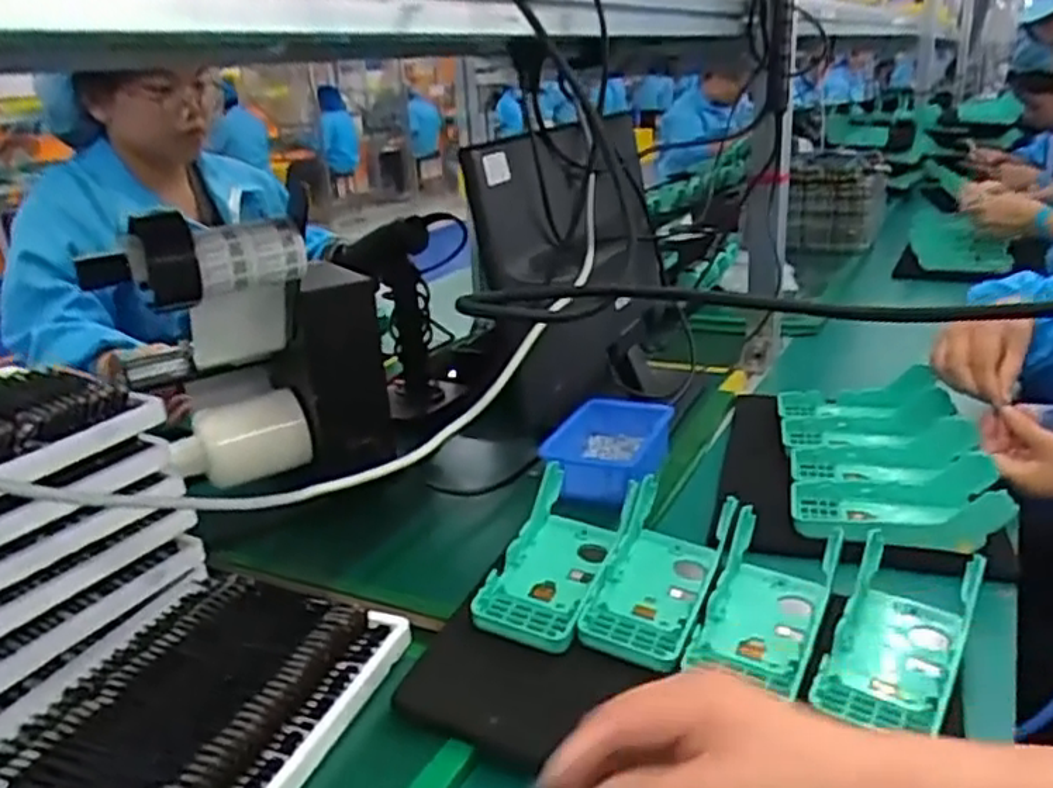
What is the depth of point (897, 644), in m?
0.523
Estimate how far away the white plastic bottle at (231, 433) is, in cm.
79.6
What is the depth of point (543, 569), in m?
0.622
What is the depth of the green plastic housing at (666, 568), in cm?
62.0
